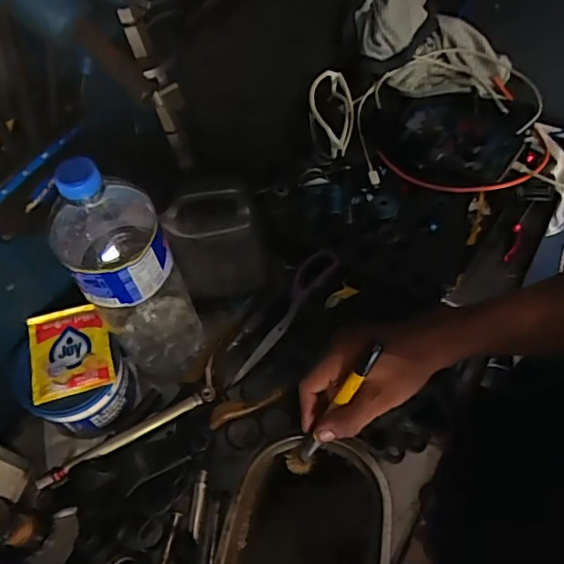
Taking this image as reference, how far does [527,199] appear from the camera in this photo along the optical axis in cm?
68.3

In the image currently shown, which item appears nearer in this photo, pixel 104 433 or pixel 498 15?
pixel 104 433

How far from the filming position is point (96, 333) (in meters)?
0.54

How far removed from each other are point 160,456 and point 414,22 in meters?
0.63

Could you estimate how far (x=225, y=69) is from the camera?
0.54 m

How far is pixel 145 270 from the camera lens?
0.43 metres

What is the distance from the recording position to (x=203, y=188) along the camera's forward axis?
19.84 inches

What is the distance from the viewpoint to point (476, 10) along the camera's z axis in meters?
0.69

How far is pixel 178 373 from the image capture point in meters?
0.61

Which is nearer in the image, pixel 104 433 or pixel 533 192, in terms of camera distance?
pixel 104 433

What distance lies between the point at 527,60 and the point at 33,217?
658 mm

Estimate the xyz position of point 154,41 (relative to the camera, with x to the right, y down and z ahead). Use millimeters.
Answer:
(-114, -216, 471)

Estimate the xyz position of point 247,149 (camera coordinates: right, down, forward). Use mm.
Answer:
(-41, -158, 624)

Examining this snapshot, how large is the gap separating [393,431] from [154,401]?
26.7 cm

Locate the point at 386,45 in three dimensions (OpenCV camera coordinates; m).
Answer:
(0.138, -0.313, 0.693)

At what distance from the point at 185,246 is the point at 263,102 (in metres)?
0.21

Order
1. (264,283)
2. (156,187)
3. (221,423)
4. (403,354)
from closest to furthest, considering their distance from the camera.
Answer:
(403,354) → (156,187) → (221,423) → (264,283)

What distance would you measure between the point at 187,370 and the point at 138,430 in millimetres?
88

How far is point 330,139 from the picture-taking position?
659 millimetres

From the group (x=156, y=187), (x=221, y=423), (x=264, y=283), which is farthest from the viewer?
(x=264, y=283)

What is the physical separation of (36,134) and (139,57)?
12.9cm

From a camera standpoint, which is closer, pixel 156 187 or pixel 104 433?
pixel 156 187

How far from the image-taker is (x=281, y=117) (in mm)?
664
